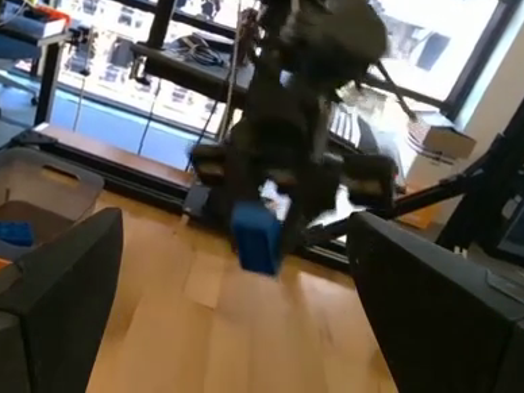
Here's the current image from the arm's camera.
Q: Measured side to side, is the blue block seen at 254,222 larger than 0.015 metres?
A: yes
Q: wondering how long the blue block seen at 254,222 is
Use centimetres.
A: Maybe 6.1 centimetres.
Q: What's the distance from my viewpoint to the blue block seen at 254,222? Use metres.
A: I'd estimate 0.376 metres.
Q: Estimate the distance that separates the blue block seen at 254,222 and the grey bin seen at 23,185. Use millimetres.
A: Looks like 398 millimetres.
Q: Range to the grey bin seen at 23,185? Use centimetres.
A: Close to 63.5 centimetres.
